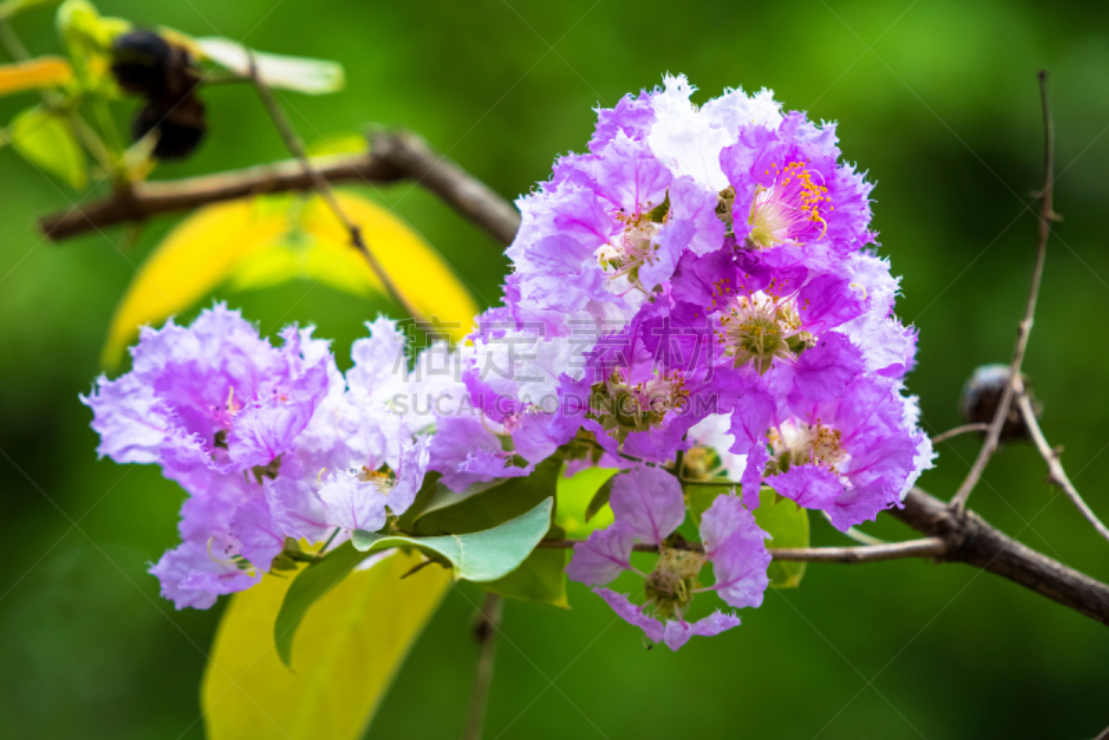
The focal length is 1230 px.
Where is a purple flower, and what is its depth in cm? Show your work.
Location: (262, 441)
Edges: (101, 449), (429, 438)
Apparent span = √((429 − 101)² + (449 − 438)²) = 328 px
Physical span ≈ 7.6 cm
Depth = focal length × physical span / apparent span = 1230 × 7.6 / 328 = 28.5 cm
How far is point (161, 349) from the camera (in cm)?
29.6
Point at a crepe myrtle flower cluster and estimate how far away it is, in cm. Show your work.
Location: (575, 367)
Edges: (104, 451), (894, 291)
Apparent span = √((894 − 104)² + (451 − 291)²) = 806 px
Physical span ≈ 17.6 cm
Depth = focal length × physical span / apparent span = 1230 × 17.6 / 806 = 26.9 cm
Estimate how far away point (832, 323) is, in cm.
25.9
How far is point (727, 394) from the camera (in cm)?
26.1
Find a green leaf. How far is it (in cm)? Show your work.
Location: (474, 545)
Edges: (354, 546), (542, 538)
Apparent span = √((542 − 354)² + (546 − 538)²) = 188 px
Physical span ≈ 3.9 cm
Depth = focal length × physical span / apparent span = 1230 × 3.9 / 188 = 25.5 cm
